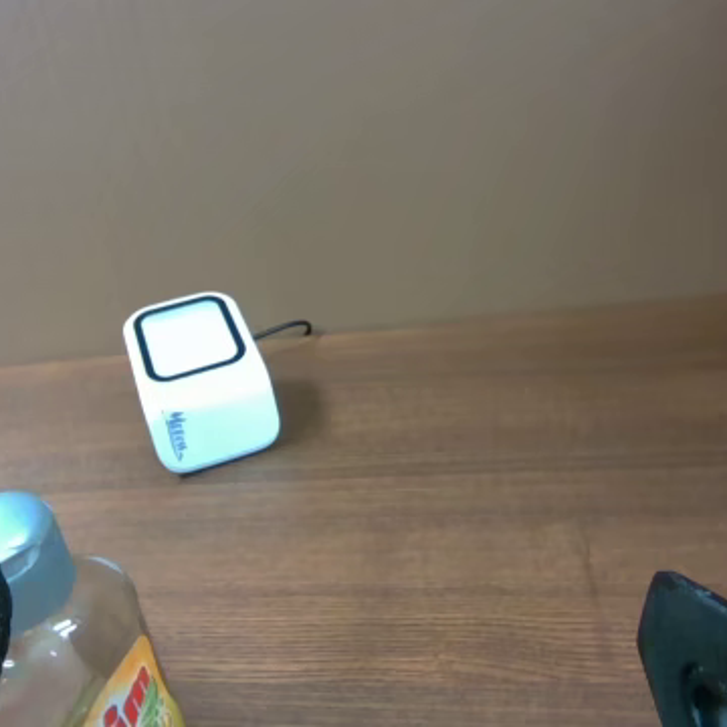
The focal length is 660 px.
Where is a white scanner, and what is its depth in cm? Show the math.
Pixel: (202, 382)
Edges: (139, 398), (263, 362)
Size in the image = √((263 - 139)² + (398 - 362)²) = 129 px
Physical size ≈ 8.9 cm
Depth = focal length × physical size / size in the image = 660 × 8.9 / 129 = 45.5 cm
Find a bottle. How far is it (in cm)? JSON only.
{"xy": [81, 677], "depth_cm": 16.9}
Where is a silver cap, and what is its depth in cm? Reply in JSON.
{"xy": [1, 528], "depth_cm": 16.0}
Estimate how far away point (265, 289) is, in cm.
62.3
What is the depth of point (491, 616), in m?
0.311
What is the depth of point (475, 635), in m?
0.303
